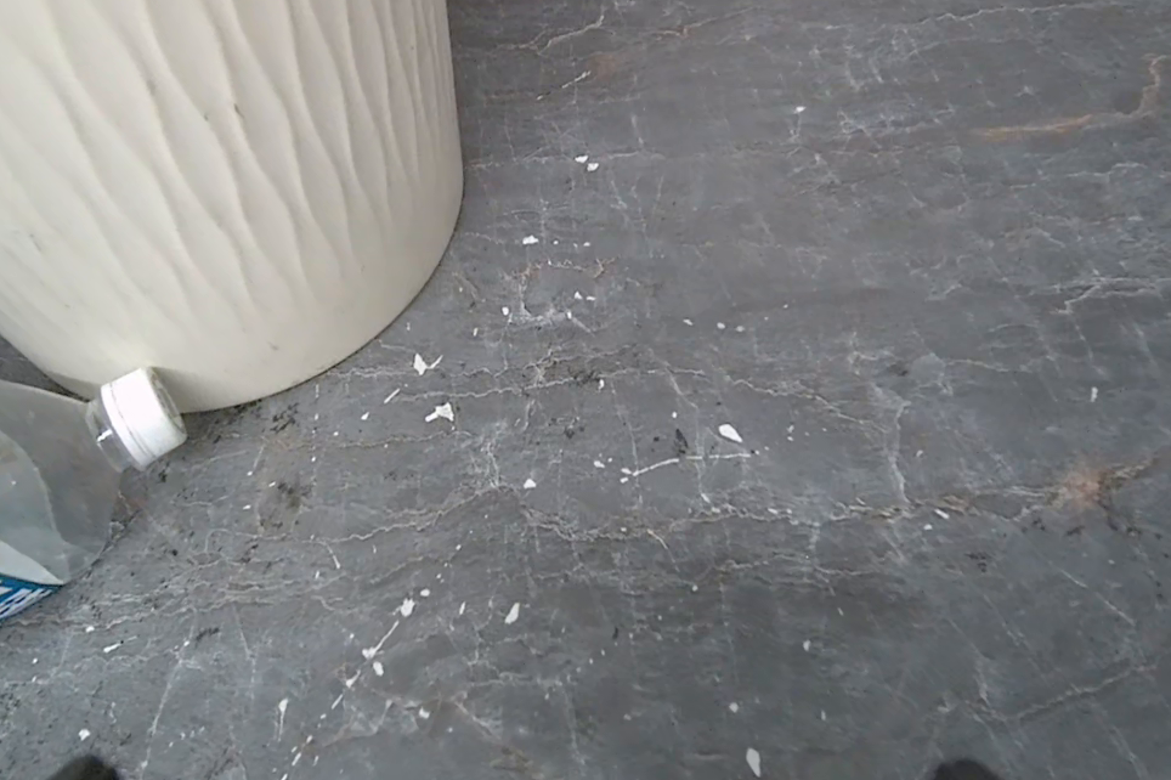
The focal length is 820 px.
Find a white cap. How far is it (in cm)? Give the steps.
Position in the image: (145, 420)
Edge pixels: (120, 378), (164, 455)
Size in the image = √((164 - 120)² + (455 - 378)²) = 89 px
Physical size ≈ 3.0 cm
Distance = focal length · physical size / size in the image = 820 · 3.0 / 89 = 27.6 cm
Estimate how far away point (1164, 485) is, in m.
0.281
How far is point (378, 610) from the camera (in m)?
0.281
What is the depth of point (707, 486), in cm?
29.6
